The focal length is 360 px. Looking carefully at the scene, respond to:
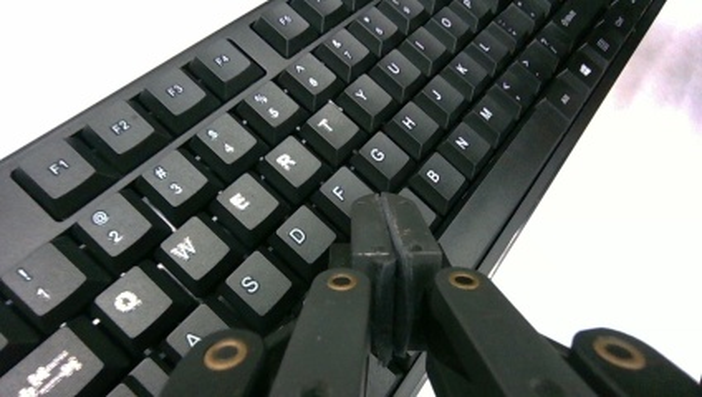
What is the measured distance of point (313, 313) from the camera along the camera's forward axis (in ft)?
0.198

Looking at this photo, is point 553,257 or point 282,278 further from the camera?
point 553,257

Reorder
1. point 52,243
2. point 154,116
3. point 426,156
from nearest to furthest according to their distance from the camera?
point 52,243
point 154,116
point 426,156

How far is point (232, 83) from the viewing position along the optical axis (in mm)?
116

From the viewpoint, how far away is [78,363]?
0.081 m

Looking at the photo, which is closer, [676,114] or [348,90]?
[348,90]

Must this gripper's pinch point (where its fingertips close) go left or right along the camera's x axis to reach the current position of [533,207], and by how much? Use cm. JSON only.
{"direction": "right", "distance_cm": 5.9}

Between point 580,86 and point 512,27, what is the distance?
4.0 cm

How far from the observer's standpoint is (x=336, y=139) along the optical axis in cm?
11.6

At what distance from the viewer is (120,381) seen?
0.281 ft

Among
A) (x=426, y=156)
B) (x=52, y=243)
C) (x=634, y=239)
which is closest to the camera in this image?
(x=52, y=243)

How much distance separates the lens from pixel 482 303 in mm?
62

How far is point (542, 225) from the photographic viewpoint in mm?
148

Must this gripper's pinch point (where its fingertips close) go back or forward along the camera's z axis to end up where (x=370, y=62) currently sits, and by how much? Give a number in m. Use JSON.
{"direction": "forward", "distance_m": 0.022}

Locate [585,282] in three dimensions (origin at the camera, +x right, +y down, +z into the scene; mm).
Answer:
(95, 34, 143)

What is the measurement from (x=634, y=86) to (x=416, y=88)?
141 mm

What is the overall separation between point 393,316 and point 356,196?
0.044m

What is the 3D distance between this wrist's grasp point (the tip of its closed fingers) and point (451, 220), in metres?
0.025

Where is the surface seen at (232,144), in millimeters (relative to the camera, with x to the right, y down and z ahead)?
(-35, -16, 107)

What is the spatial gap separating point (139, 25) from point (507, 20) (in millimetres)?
154

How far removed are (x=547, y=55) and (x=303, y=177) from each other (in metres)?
0.126

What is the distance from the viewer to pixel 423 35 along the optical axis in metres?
0.142

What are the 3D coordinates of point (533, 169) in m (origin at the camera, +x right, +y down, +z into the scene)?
(0.070, -0.011, 0.136)

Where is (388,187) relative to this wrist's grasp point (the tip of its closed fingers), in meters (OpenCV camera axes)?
(0.002, -0.010, 0.005)

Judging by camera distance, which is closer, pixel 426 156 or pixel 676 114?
pixel 426 156

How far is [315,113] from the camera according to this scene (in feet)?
0.389

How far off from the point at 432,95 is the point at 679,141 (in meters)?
0.149
